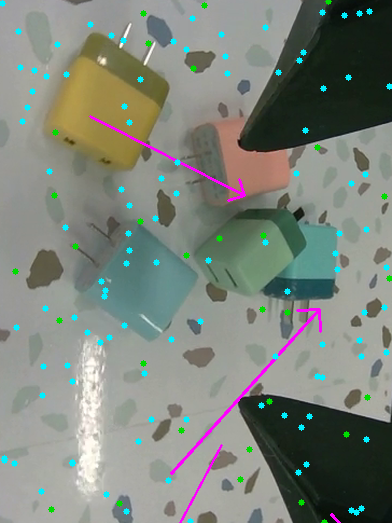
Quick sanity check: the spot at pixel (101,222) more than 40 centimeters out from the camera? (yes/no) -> no
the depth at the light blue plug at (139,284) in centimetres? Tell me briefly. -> Maybe 19.5 centimeters.
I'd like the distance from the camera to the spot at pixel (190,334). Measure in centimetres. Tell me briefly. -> 24.2 centimeters.
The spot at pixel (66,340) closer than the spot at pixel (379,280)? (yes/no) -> yes
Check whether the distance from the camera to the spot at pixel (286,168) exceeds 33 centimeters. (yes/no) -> no
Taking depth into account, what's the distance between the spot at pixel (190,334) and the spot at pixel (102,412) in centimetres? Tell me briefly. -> Straight line: 6.3 centimeters.
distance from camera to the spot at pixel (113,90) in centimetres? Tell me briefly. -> That's 18.1 centimeters.
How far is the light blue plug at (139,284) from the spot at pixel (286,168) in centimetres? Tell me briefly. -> I'd say 10.3 centimeters.
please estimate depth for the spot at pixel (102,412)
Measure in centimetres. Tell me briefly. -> 21.9 centimeters.
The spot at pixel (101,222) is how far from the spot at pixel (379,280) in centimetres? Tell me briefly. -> roughly 22.1 centimeters
